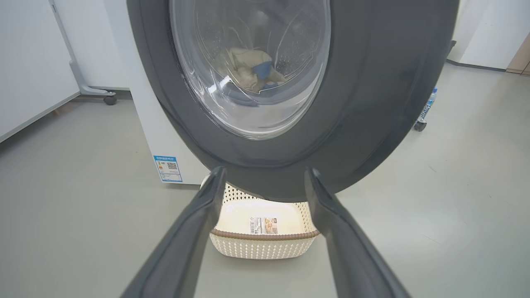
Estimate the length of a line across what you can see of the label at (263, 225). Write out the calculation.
Actual size ≈ 7.6 cm
Opposite edges: (249, 225), (276, 225)
Size in the image = 276 − 249 = 27 px
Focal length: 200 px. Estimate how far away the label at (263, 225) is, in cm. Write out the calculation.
Distance from the camera = focal length × actual size ÷ size in the image = 200 × 7.6 ÷ 27 = 56.3 cm
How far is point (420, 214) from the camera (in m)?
0.632
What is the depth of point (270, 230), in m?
0.554
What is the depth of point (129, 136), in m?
0.902
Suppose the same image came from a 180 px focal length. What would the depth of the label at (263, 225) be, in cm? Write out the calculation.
Distance from the camera = focal length × actual size ÷ size in the image = 180 × 7.6 ÷ 27 = 50.7 cm
